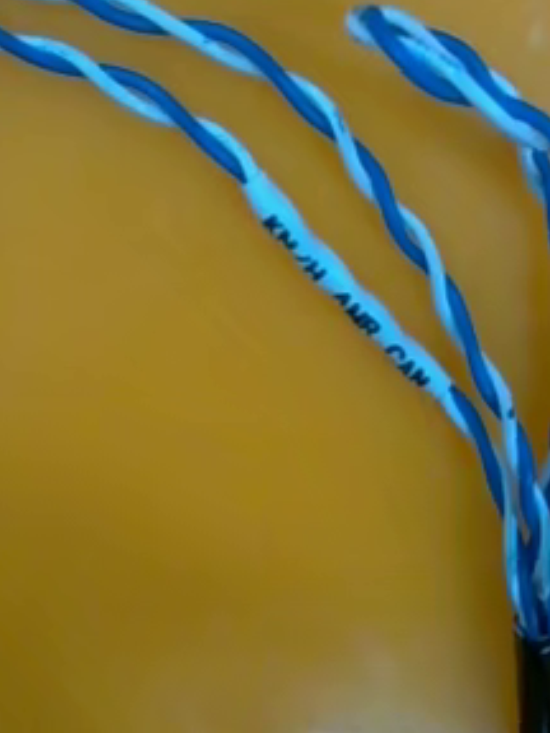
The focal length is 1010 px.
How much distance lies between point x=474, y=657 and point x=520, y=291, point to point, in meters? Best guess: 0.036 meters.
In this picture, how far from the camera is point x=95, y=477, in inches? I'd say 3.4 inches.
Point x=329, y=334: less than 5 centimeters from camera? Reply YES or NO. NO
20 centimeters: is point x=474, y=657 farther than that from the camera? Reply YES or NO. NO
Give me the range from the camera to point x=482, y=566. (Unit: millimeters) Its depth is about 90 millimeters.
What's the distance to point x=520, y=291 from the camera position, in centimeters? Around 8.1 centimeters.
